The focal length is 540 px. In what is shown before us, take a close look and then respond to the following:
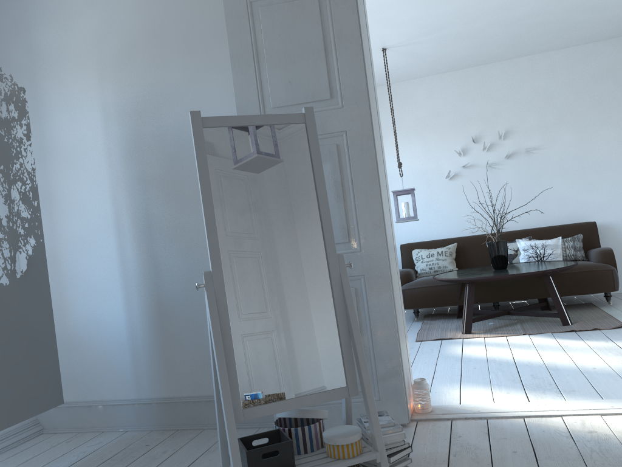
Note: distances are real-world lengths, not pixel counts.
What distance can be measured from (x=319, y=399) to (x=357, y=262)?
85 cm

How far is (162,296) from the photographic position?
3.11 meters

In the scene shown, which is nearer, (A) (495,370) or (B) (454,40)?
(A) (495,370)

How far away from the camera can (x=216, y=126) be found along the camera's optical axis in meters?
2.02

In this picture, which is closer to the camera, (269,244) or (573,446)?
(269,244)

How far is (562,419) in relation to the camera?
2.50 metres

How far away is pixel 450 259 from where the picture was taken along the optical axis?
6.06 meters

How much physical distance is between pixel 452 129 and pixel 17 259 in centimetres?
492

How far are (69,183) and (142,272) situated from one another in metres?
0.73

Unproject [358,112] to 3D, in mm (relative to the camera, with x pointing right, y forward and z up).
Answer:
(232, 2657, 647)

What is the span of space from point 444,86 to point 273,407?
545 centimetres

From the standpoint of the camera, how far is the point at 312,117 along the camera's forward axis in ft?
7.03

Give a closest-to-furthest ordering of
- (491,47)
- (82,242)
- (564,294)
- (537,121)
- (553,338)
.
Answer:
(82,242)
(553,338)
(564,294)
(491,47)
(537,121)

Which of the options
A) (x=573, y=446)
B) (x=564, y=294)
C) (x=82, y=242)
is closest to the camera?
(x=573, y=446)

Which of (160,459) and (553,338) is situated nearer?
(160,459)

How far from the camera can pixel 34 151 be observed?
3325 mm

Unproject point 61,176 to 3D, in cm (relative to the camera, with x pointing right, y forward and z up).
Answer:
(-152, 328, 41)

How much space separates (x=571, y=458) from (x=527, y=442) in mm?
221

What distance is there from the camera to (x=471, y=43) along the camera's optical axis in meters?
5.55

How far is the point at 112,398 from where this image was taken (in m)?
3.22

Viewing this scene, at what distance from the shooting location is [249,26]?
2.72 m

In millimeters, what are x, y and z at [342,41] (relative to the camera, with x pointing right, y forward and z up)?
(155, 2663, 997)

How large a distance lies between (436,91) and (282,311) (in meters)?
5.21
